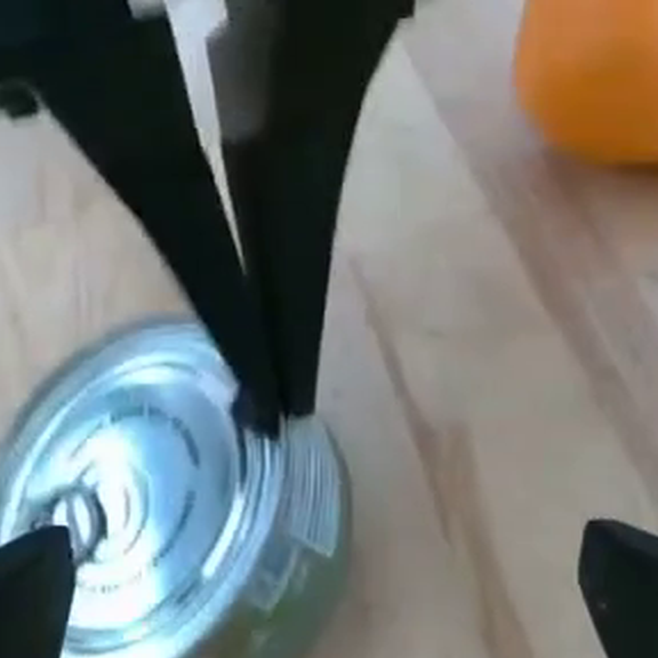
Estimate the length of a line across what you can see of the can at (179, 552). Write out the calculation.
Real span ≈ 8.1 cm
Edge pixels: (14, 421), (301, 648)
Span in the image = √((301 - 14)² + (648 - 421)²) = 366 px
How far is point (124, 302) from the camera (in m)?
0.25
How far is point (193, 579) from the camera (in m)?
0.14
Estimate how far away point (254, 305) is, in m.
0.13
